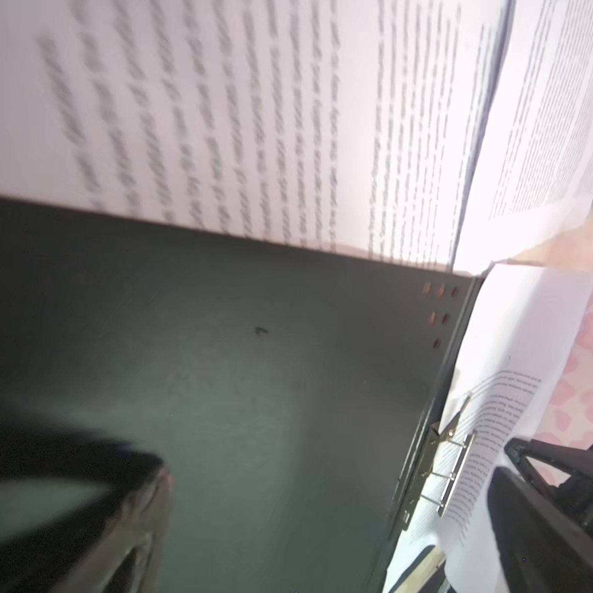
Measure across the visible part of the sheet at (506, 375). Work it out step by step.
Actual span ≈ 28.3 cm
Opposite edges: (446, 561), (542, 267)
Span in pixels = √((542 − 446)² + (561 − 267)²) = 309 px
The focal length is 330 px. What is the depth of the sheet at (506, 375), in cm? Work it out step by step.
Distance = focal length × actual span ÷ span in pixels = 330 × 28.3 ÷ 309 = 30.2 cm
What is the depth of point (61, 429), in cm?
6.9
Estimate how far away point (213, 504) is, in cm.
10.7
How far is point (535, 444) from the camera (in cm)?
28.6
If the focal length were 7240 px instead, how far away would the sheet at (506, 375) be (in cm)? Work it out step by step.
Distance = focal length × actual span ÷ span in pixels = 7240 × 28.3 ÷ 309 = 663.1 cm
